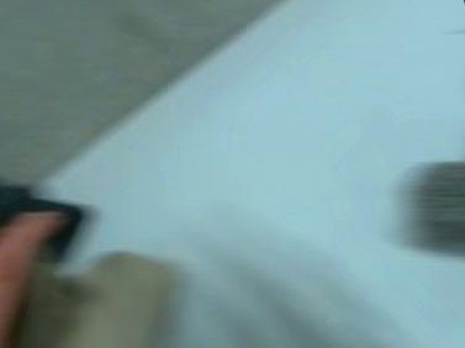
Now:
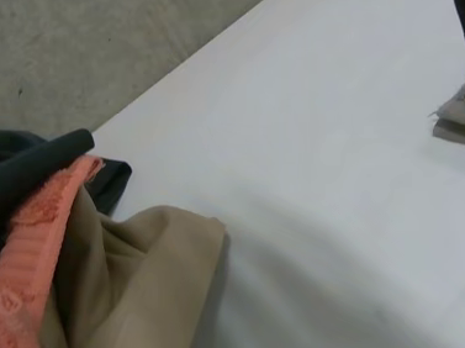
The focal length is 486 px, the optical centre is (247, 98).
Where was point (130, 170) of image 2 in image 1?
[95, 213]
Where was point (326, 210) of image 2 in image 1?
[277, 259]
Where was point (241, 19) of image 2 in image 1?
[210, 55]
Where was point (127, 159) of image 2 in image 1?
[90, 200]
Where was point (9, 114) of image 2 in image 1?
out of view
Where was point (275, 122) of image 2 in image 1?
[235, 165]
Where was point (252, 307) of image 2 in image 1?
out of view
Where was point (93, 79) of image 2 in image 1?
[60, 116]
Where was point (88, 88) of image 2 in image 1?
[54, 125]
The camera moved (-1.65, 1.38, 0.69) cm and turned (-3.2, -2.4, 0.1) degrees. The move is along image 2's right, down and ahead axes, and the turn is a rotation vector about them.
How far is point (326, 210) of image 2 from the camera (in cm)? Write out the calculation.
Same point in image 1: (277, 259)
Lens distortion: small
Corrected for the turn = (277, 259) rotated by (3.2, 2.4, -0.1) degrees = (297, 230)
Parallax in x = 297 - 326 = -29 px
Pixels from centre = 297 - 247 = 50 px
Depth = (focal length × move right - pixels from centre × move ahead) / parallax = (486 × (-1.65) - 50 × 0.69) / (-29) = (-801.9 - 34.5) / (-29) = -836.4 / (-29) = 28.8 cm
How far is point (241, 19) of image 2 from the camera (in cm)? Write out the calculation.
Same point in image 1: (210, 55)
Lens distortion: small
Corrected for the turn = (210, 55) rotated by (3.2, 2.4, -0.1) degrees = (230, 28)
Parallax in x = 230 - 241 = -11 px
Pixels from centre = 230 - 247 = -17 px
Depth = (focal length × move right - pixels from centre × move ahead) / parallax = (486 × (-1.65) - (-17) × 0.69) / (-11) = (-801.9 - (-11.73)) / (-11) = -790.17 / (-11) = 71.8 cm
